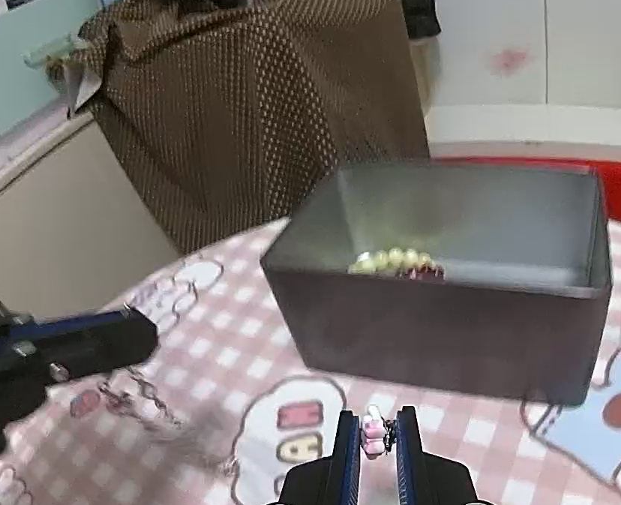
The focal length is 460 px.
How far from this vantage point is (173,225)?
1056 millimetres

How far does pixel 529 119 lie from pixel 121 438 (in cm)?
128.8

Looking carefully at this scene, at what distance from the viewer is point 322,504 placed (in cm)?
8.1

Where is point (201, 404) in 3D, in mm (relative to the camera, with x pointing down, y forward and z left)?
(81, 239, 61)

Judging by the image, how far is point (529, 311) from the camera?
15.3 cm

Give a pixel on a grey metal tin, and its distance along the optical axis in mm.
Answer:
[442,335], 180 mm

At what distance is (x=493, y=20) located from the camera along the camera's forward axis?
1.19 meters

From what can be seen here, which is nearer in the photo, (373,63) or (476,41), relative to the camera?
(373,63)

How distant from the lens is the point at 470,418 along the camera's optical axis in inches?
7.35

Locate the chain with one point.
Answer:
(141, 384)

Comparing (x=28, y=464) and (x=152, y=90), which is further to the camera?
(x=152, y=90)

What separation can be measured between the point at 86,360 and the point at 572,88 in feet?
4.86

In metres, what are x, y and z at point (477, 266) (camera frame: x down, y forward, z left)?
(0.007, 0.262, -0.098)

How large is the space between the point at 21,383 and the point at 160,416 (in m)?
0.14

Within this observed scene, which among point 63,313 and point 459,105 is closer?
point 63,313

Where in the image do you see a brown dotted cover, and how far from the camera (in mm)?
(261, 96), 713 mm

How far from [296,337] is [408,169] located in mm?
107

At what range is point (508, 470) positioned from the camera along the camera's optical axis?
0.16 m

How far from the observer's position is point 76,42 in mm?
870

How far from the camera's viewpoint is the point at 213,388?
246 millimetres
